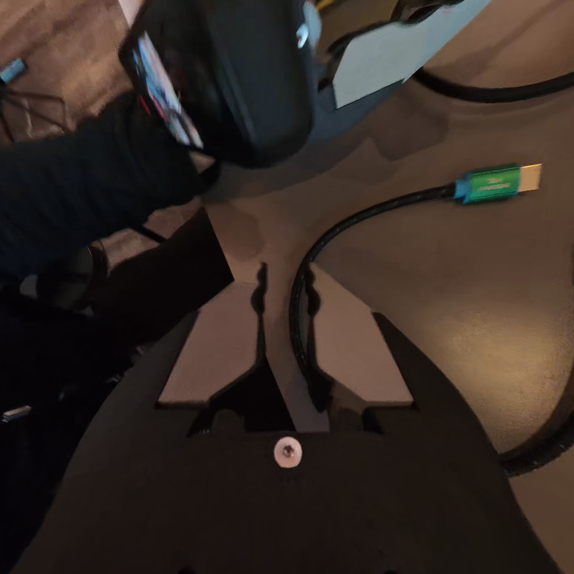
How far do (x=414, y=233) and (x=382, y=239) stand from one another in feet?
0.07

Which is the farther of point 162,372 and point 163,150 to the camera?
point 163,150

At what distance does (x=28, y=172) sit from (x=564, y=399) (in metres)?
0.40

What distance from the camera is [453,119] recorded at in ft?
0.56

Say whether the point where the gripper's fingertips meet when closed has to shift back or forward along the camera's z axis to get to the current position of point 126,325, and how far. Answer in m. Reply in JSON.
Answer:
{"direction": "forward", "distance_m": 0.214}

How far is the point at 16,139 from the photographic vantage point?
5.323 feet

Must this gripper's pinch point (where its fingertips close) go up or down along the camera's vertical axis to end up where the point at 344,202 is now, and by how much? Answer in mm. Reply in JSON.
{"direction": "up", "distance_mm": 48}

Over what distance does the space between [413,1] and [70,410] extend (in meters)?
0.41

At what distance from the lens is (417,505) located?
0.04 m

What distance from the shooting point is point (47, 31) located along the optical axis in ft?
6.25

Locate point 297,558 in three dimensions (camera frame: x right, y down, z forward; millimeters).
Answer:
(2, 42, 38)

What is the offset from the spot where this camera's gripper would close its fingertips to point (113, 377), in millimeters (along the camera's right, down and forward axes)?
(-204, 120, 131)

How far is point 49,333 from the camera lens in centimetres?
28.0

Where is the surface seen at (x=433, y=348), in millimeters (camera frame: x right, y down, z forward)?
(88, 37, 145)

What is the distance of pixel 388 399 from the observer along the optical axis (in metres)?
0.06

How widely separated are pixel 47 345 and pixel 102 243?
130.8 cm

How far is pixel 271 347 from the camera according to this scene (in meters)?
0.17

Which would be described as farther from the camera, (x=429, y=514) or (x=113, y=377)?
(x=113, y=377)

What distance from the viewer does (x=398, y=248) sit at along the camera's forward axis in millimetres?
162

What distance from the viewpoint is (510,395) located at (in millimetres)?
131

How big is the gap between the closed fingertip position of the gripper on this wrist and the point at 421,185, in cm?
11.0

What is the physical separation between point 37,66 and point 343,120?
3.02m

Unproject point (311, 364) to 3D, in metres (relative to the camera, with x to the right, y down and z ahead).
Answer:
(0.008, 0.025, 0.077)

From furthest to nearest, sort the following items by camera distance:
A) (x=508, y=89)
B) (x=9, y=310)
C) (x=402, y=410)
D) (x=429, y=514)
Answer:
(x=9, y=310)
(x=508, y=89)
(x=402, y=410)
(x=429, y=514)

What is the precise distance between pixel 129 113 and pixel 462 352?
0.927 feet

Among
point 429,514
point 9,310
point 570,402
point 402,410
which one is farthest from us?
point 9,310

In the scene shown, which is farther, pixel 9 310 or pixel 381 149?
pixel 9 310
